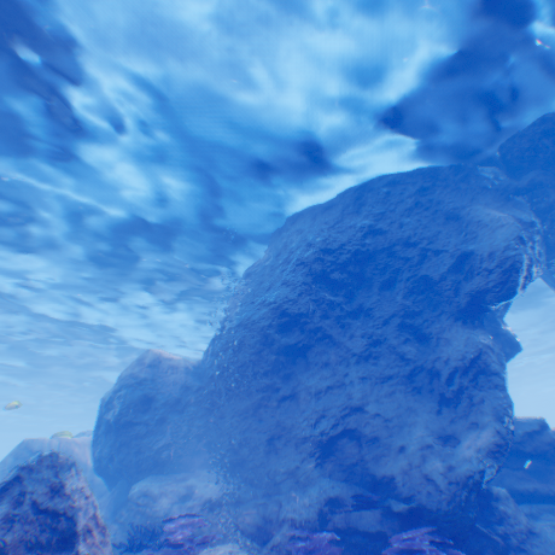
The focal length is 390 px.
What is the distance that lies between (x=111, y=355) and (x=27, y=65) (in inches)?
839

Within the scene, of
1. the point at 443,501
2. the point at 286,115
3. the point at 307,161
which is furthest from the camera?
the point at 307,161

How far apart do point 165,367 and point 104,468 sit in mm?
3615

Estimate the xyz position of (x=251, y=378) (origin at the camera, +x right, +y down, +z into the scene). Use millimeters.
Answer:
(-696, 2903, 11117)

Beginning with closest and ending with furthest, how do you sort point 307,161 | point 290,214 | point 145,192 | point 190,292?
point 307,161, point 145,192, point 290,214, point 190,292

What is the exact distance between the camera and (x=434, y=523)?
7.74 m

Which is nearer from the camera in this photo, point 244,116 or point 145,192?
point 244,116

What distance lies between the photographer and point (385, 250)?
1161cm

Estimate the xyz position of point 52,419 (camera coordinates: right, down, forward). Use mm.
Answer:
(-25812, 16539, 47146)

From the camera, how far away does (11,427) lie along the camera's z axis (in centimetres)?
5045

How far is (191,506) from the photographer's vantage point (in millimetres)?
9487

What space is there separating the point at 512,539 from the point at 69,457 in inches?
366

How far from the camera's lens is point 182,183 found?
1227 cm

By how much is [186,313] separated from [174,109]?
1302cm

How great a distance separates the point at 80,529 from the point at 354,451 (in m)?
5.94

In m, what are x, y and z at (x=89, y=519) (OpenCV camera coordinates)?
(-3.09, 4.04, 6.66)

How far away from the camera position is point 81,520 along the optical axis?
21.3 ft

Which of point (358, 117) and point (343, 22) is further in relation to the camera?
point (358, 117)

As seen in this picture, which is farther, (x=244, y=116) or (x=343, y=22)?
(x=244, y=116)

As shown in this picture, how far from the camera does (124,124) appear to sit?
10296mm

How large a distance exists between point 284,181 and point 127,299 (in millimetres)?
11086

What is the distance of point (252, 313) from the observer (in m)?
11.7

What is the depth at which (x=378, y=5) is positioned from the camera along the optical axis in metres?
7.75
